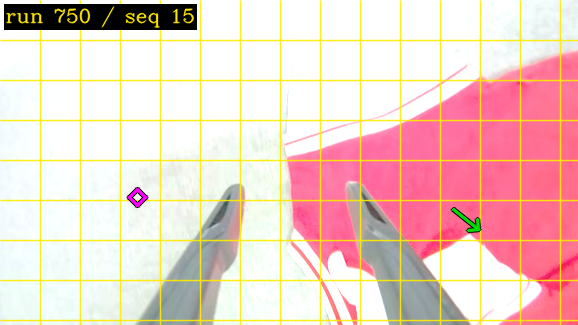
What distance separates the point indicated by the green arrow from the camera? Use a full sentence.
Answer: The depth of the point indicated by the green arrow is 0.196 metres.
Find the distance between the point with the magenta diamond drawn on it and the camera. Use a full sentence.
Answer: The distance from the camera to the point with the magenta diamond drawn on it is 0.235 metres.
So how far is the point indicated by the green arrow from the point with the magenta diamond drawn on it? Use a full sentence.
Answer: Taking depth into account, the point indicated by the green arrow and the point with the magenta diamond drawn on it are 0.291 metres apart.
